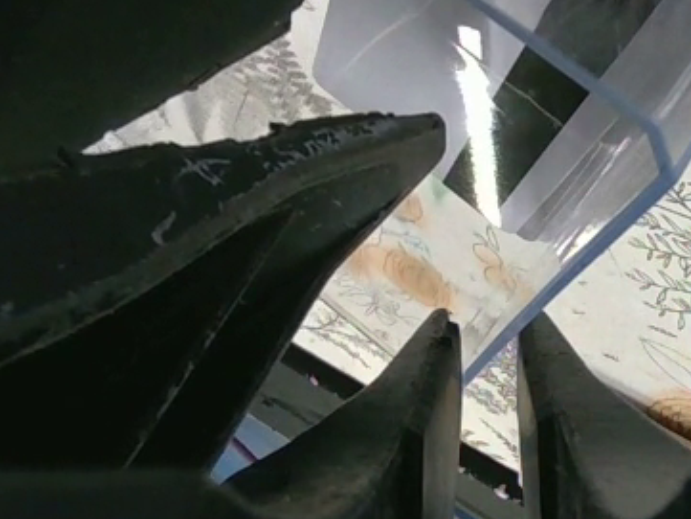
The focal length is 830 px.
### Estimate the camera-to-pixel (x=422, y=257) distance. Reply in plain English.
In this image, the depth of pixel (x=422, y=257) is roughly 26.8 cm.

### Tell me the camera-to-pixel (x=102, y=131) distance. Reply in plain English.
The distance from the camera to pixel (x=102, y=131) is 14.1 cm.

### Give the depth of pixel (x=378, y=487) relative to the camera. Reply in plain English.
From the lens, pixel (x=378, y=487) is about 7.2 cm away.

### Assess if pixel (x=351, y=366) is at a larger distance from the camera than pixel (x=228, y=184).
yep

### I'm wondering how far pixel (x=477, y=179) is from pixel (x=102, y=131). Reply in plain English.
A string stretched from pixel (x=102, y=131) to pixel (x=477, y=179) would measure 6.6 cm.

